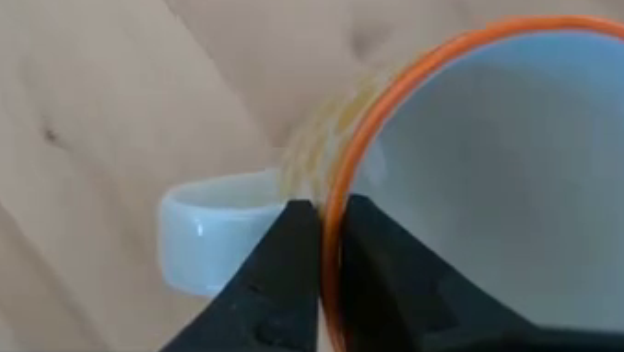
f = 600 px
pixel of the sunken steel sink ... can't see any sunken steel sink
depth of the handle ... 117mm
